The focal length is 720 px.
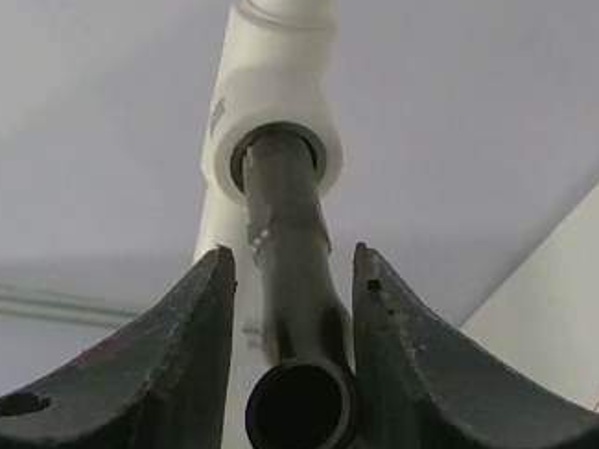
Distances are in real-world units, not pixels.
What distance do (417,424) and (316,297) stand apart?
0.242ft

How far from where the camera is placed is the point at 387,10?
1.908ft

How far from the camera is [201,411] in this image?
9.1cm

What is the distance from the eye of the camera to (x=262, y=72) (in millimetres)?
190

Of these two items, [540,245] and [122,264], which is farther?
[122,264]

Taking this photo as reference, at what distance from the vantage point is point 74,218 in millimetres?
844

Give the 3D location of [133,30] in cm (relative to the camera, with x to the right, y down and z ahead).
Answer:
(-14.2, -16.7, 60.8)

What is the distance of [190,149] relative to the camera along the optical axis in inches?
28.82

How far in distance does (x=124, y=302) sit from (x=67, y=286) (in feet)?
0.26

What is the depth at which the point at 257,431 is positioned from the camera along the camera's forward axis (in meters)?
0.12

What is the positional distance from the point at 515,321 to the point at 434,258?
0.12m

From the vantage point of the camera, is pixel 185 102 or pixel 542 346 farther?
pixel 542 346

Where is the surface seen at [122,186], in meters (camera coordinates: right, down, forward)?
(-0.193, -0.042, 0.789)

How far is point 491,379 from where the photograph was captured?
8.3cm

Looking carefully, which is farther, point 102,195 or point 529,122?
point 102,195

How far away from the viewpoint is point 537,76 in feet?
2.08

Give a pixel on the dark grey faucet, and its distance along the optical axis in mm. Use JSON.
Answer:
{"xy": [295, 328], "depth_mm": 132}

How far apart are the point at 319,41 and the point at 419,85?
479 millimetres
